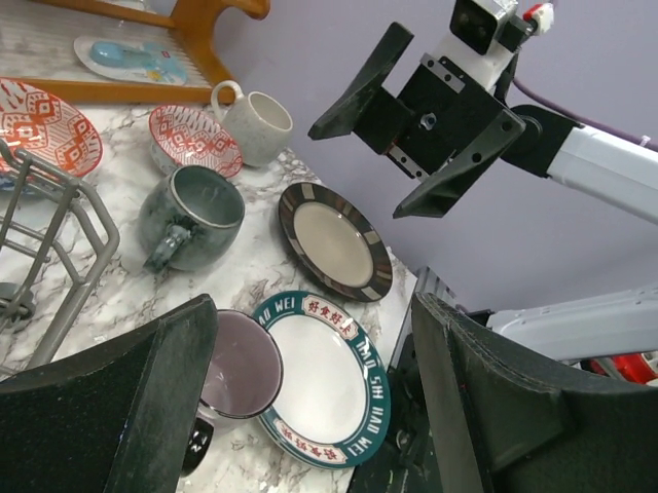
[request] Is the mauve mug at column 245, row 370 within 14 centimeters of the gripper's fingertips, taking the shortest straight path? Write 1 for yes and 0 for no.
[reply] 0
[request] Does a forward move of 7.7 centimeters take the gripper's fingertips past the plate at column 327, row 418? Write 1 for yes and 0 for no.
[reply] 1
